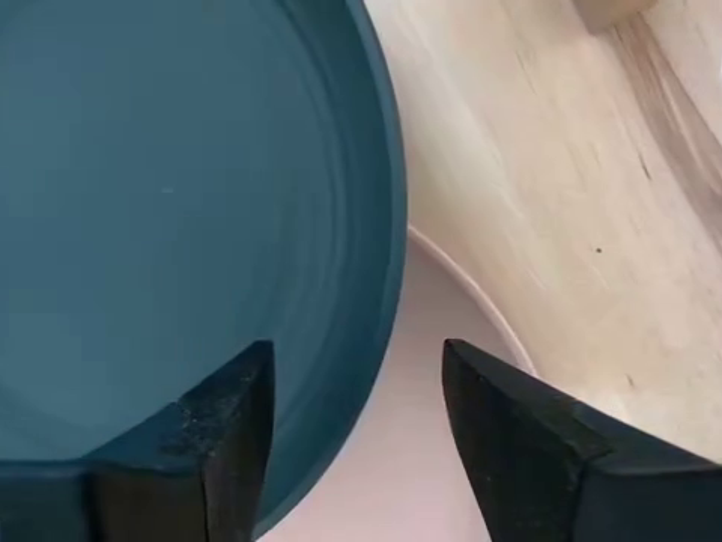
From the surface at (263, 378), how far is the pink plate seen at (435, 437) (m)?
It's about 0.087 m.
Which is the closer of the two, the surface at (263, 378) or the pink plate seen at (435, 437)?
The surface at (263, 378) is in front.
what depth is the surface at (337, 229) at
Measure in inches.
5.0 in.
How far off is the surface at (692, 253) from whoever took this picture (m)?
That's 0.142 m.
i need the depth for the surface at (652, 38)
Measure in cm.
14.1 cm.
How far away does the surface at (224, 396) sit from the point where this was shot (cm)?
Close to 7.4 cm.
